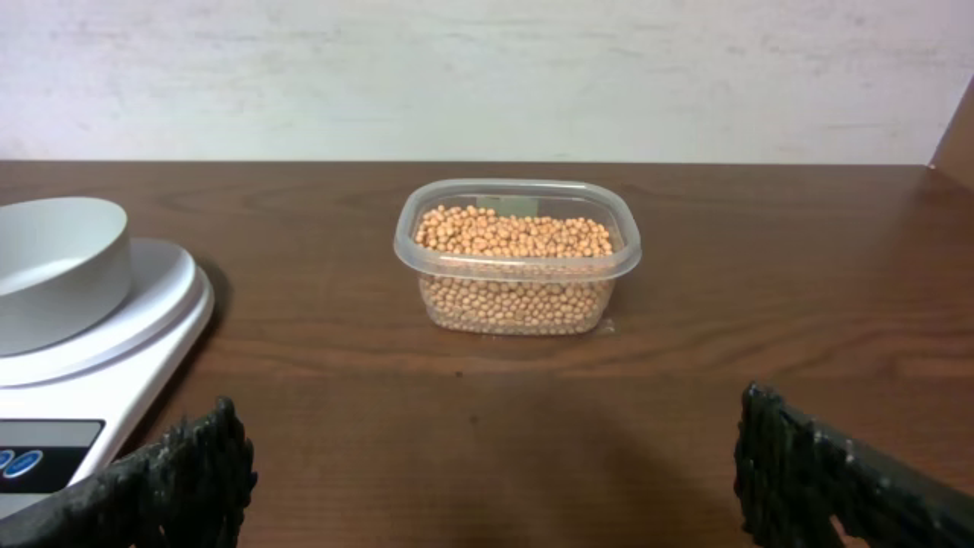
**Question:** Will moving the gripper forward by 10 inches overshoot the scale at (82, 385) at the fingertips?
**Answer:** Yes.

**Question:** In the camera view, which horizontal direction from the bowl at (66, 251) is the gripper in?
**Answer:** Right.

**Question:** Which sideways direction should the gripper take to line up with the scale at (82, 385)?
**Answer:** Left.

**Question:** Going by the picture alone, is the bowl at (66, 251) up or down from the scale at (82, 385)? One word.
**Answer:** Up.

